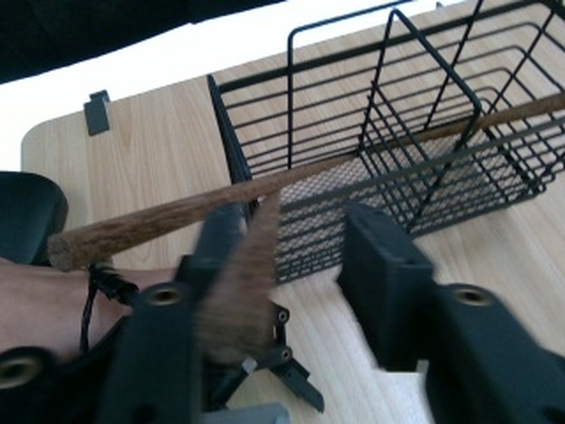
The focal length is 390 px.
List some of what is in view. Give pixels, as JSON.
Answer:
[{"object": "wooden stick", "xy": [309, 172]}, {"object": "black wire basket", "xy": [417, 106]}]

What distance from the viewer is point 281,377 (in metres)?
0.217

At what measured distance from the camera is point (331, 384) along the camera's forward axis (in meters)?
0.248

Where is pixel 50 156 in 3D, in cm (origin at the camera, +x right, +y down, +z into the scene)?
(-21.7, -5.2, 34.4)

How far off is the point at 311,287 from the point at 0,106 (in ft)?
3.951

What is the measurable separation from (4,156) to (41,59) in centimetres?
38.6

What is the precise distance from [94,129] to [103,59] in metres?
0.865

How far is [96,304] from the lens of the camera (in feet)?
0.578

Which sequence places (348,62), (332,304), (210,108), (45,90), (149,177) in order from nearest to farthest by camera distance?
(332,304)
(149,177)
(210,108)
(348,62)
(45,90)

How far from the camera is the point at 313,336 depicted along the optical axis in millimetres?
262

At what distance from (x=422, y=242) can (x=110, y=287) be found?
223 millimetres

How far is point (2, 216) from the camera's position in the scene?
280 millimetres

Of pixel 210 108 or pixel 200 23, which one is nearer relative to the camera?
pixel 210 108

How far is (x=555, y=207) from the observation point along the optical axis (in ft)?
0.995

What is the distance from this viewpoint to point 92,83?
1113mm

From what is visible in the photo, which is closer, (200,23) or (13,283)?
(13,283)

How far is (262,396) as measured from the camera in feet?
0.804

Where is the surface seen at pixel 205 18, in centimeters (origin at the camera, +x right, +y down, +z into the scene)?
(-22.3, -56.1, 109.5)
